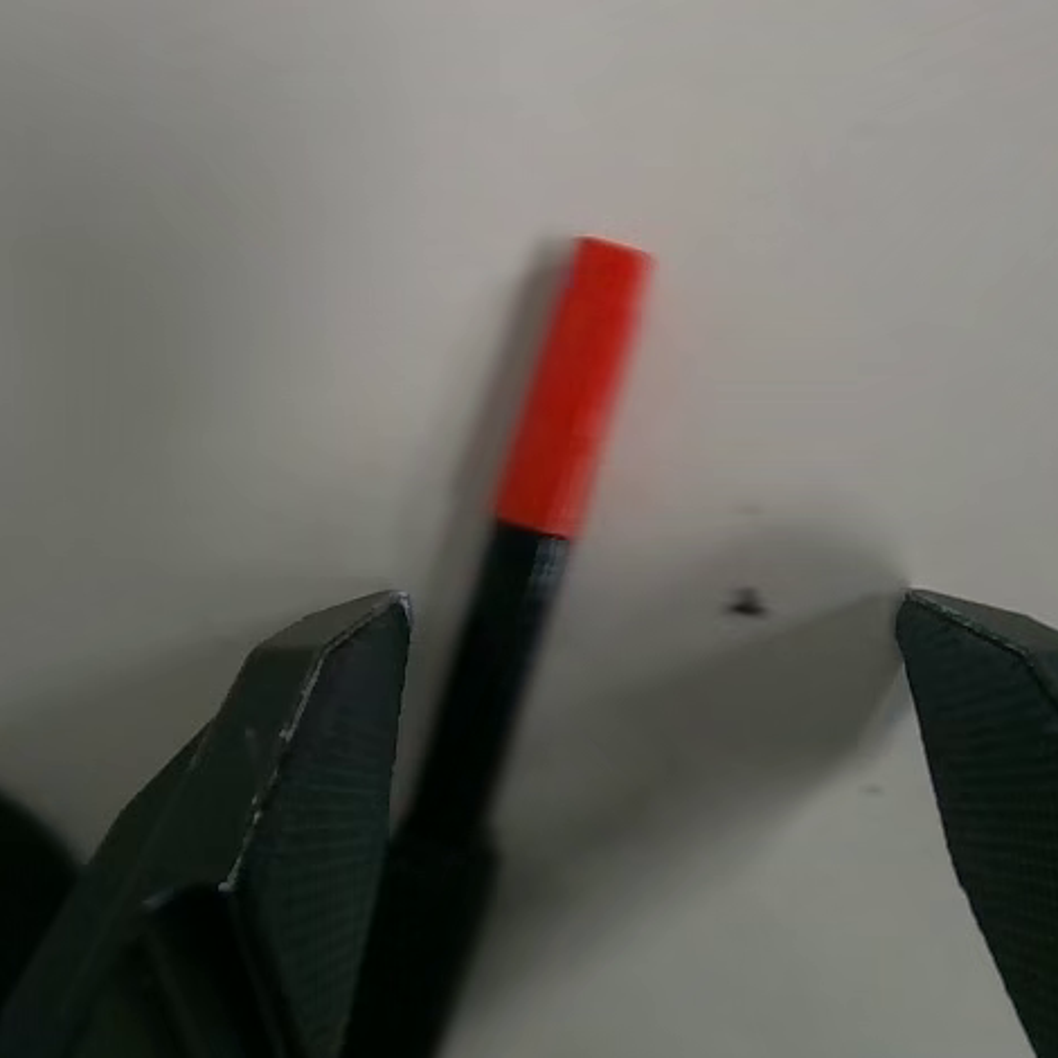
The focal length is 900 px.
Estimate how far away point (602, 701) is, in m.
0.112
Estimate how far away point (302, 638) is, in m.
0.083
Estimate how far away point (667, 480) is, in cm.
10.9
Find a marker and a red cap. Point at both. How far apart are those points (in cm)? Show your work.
Marker: at (442, 820), depth ≈ 11.0 cm
Red cap: at (548, 478), depth ≈ 10.4 cm
Gap across the image ≈ 4.4 cm
Depth gap = 11.0 − 10.4 = 0.6 cm
Straight-line distance = √(gap across the image² + depth gap²) = √(4.4² + 0.6²) = 4.4 cm
